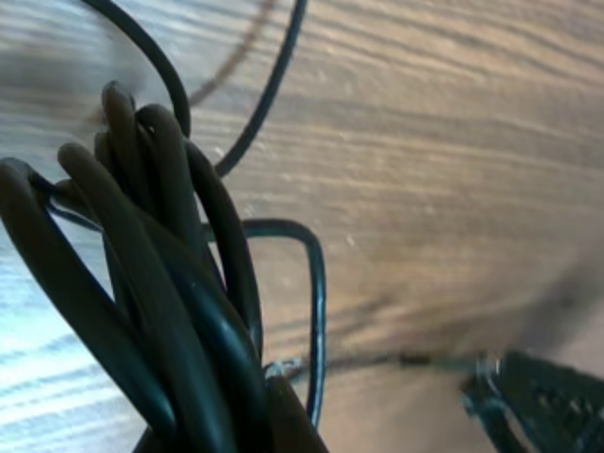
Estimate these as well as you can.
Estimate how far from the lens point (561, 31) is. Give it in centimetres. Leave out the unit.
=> 26.6
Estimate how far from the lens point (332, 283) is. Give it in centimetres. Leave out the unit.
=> 26.9
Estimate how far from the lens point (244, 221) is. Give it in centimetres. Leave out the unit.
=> 23.1
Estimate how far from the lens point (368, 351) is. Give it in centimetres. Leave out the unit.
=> 30.2
